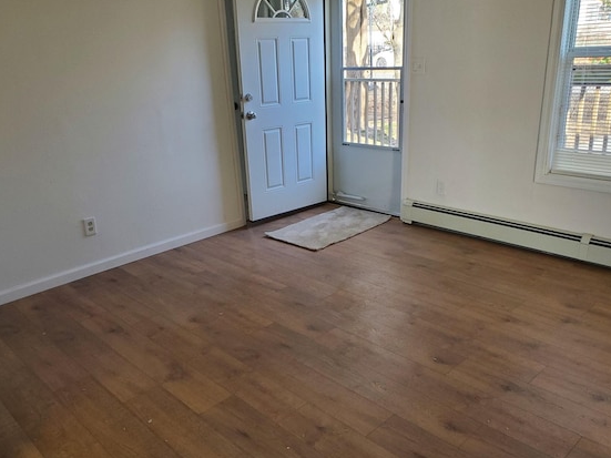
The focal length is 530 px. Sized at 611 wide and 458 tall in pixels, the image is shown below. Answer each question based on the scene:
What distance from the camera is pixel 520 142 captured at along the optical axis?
3.56 m

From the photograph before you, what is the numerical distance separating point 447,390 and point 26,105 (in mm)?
2777

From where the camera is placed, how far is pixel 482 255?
364 centimetres

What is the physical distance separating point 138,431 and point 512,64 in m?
3.09

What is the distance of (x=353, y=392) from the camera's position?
7.38ft

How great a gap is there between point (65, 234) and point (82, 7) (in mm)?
1405

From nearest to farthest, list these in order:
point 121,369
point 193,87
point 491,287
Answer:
point 121,369, point 491,287, point 193,87

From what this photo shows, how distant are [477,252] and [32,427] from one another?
2.88 metres

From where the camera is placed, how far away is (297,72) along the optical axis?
438 cm

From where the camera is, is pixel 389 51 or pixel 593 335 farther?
pixel 389 51

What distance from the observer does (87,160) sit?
134 inches

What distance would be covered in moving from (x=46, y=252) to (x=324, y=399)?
214 centimetres

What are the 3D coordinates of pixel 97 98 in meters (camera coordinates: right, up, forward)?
(-1.33, 0.84, 3.38)

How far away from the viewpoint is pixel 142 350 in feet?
8.63

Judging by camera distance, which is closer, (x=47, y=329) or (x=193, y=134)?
(x=47, y=329)

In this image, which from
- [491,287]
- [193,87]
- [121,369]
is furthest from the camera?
[193,87]

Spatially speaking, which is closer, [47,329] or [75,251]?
[47,329]

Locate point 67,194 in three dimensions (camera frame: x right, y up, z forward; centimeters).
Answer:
(-152, 22, 335)

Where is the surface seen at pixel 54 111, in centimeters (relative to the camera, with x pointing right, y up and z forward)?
(-152, 71, 320)

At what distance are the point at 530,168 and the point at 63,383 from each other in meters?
3.07

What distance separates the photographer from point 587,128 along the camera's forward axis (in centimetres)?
330

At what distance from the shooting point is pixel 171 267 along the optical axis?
3649 mm

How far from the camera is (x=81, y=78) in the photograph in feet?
10.8
